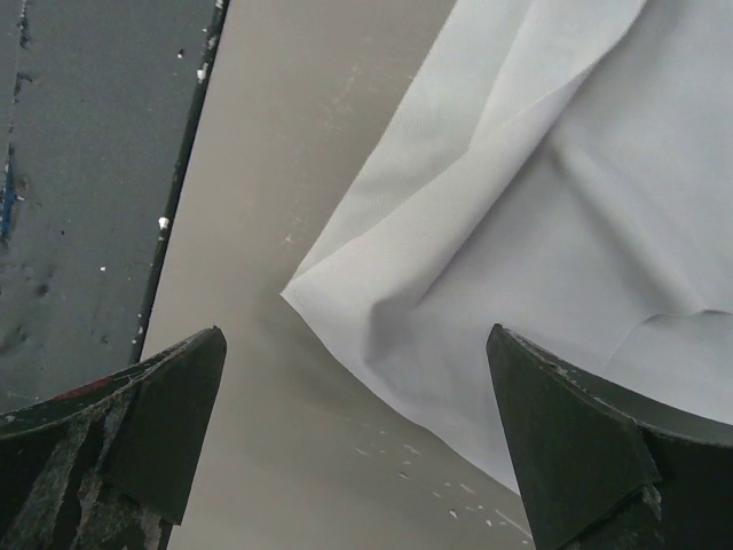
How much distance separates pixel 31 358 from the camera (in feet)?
0.613

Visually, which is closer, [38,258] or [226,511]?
[38,258]

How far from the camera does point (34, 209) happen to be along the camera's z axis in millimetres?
167

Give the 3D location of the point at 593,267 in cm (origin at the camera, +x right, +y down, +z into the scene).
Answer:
(7.2, -0.4, 14.2)

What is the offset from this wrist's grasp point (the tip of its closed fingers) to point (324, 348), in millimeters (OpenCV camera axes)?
(-12, 6, 17)

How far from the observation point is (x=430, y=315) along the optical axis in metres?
0.156

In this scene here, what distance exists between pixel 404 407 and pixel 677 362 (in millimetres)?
92

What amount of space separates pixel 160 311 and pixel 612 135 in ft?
0.550

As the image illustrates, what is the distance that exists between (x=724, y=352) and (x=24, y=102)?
24.9cm

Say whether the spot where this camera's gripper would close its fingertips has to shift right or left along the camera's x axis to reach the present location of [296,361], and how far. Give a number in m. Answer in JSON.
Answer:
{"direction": "left", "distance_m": 0.023}

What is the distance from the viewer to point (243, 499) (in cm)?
19.3

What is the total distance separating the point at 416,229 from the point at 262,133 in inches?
2.37

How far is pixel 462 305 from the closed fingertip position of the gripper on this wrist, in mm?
38

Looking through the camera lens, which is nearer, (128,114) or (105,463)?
(105,463)

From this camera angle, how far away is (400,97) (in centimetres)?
13.8

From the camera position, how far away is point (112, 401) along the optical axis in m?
0.086

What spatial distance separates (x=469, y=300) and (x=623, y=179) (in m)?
0.060

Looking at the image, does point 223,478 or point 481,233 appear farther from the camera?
point 223,478

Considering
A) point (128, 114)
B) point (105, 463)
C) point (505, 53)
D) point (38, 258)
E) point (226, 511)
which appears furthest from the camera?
point (226, 511)

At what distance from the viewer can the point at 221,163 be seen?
0.505 ft

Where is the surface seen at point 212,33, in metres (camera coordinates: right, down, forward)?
(-0.049, -0.079, 0.142)

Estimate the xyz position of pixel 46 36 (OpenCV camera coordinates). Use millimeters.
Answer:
(-106, -80, 147)

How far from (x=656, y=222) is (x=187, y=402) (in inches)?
5.73

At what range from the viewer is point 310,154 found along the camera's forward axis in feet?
0.485

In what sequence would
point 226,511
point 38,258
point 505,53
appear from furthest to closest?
point 226,511, point 38,258, point 505,53

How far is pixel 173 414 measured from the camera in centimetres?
10.9

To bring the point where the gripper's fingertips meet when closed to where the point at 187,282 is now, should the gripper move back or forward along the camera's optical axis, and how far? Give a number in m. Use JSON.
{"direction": "forward", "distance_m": 0.020}
